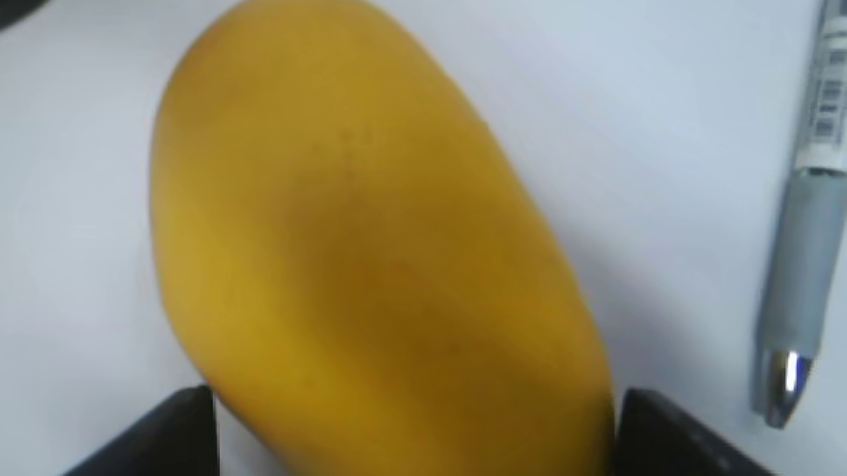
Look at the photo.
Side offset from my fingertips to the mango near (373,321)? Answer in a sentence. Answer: The horizontal offset in the image from the tool tip to the mango near (373,321) is 0.6 cm left.
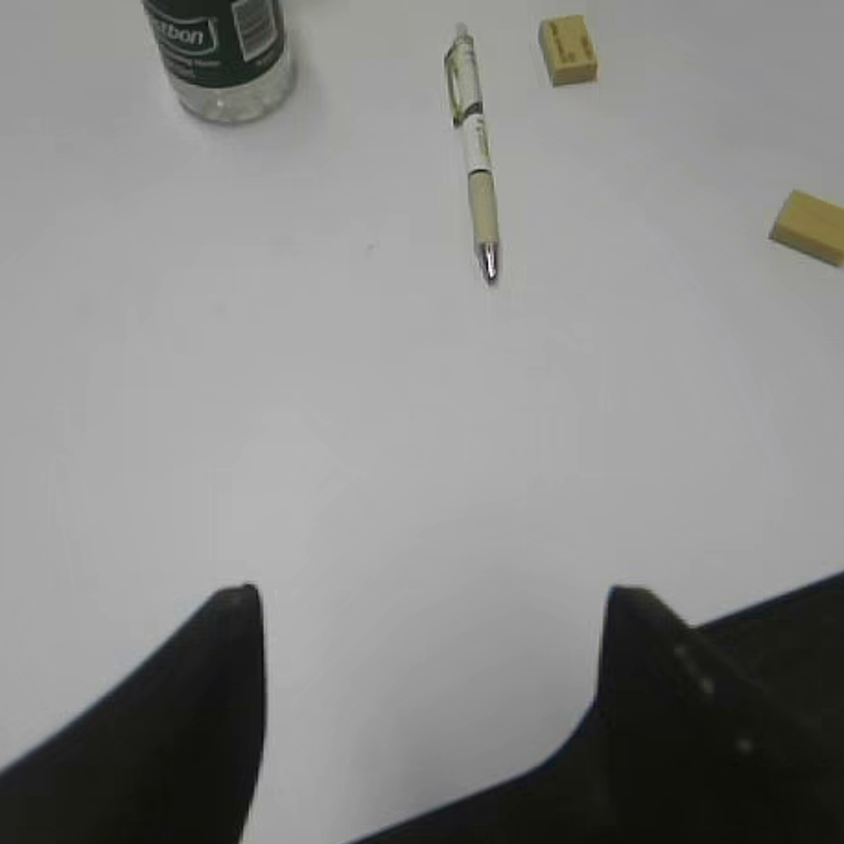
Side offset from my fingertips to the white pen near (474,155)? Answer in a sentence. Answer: The horizontal offset in the image from the tool tip to the white pen near (474,155) is 2.5 cm right.
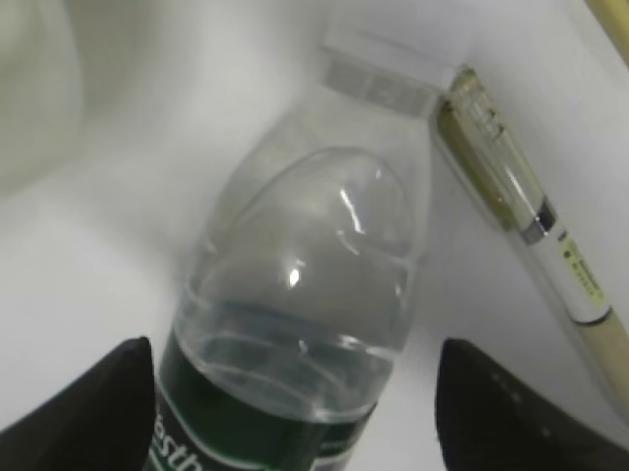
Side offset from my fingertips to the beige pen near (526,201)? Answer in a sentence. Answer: The horizontal offset in the image from the tool tip to the beige pen near (526,201) is 6.7 cm right.
